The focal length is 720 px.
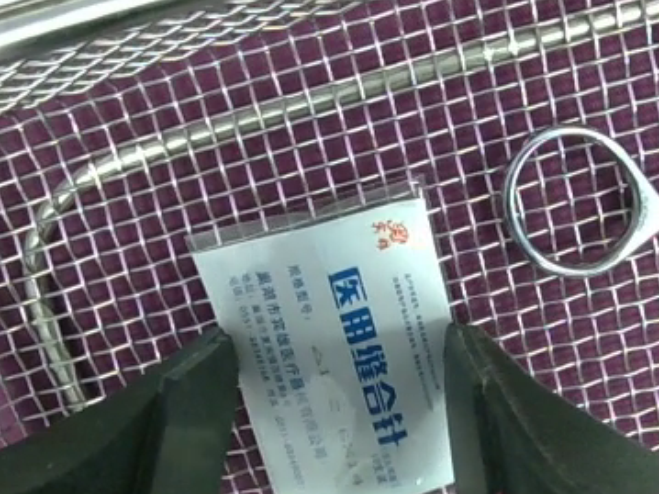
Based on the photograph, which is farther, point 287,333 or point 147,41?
point 287,333

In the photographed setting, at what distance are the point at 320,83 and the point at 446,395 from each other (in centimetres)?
6.5

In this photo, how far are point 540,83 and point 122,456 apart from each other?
0.101 m

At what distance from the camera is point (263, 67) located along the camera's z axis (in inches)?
5.49

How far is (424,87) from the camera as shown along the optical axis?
0.139m

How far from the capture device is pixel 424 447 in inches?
5.76

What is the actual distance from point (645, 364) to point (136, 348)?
4.34 inches

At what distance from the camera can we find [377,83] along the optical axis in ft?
0.457

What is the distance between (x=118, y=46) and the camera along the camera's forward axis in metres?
0.111

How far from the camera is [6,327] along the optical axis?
0.157m

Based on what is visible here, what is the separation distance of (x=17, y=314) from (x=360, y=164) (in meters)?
0.080

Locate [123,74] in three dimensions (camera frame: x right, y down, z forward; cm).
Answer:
(-3.8, -3.2, 13.6)

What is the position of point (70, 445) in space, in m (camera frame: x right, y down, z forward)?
(-0.030, 0.023, 0.086)

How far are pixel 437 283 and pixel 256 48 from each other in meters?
0.057

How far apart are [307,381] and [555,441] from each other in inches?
2.67

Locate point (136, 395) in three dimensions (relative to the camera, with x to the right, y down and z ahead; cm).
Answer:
(-2.7, 2.1, 10.3)

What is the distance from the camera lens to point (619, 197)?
142 millimetres

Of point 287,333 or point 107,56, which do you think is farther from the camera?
point 287,333

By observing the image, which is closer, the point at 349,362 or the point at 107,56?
the point at 107,56

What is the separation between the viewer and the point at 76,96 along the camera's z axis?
0.462 feet

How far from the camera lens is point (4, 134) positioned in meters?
0.144
